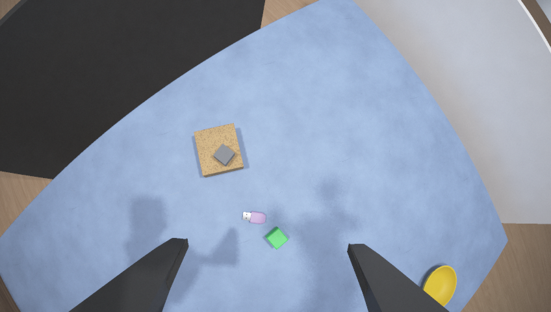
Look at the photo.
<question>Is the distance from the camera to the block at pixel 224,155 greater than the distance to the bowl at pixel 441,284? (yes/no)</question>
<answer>no</answer>
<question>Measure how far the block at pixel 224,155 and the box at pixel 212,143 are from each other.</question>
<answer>approx. 3.4cm</answer>
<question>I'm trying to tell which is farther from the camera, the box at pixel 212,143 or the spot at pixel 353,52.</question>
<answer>the spot at pixel 353,52</answer>
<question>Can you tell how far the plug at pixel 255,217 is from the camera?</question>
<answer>approx. 39.2cm</answer>
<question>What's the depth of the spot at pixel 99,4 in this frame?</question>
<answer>approx. 38.9cm</answer>
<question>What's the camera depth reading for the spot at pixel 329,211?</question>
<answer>approx. 41.8cm</answer>
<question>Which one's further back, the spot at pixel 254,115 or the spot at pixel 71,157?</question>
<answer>the spot at pixel 71,157</answer>
